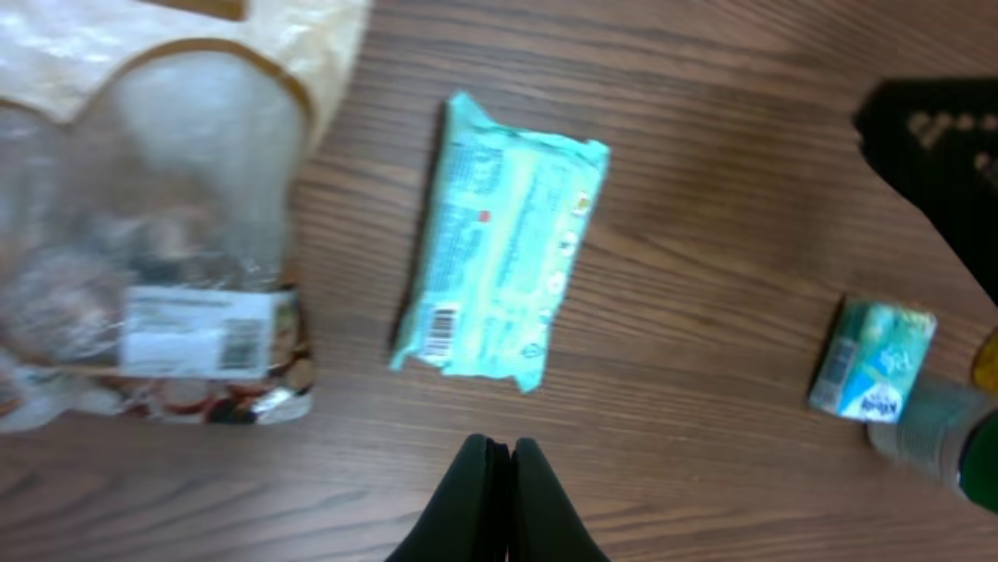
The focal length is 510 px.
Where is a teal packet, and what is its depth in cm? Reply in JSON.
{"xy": [518, 180], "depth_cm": 22.5}
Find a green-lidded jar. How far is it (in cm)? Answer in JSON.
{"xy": [941, 439], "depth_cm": 31.0}
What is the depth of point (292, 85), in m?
0.203
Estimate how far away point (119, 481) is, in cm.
23.0
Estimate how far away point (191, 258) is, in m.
0.188
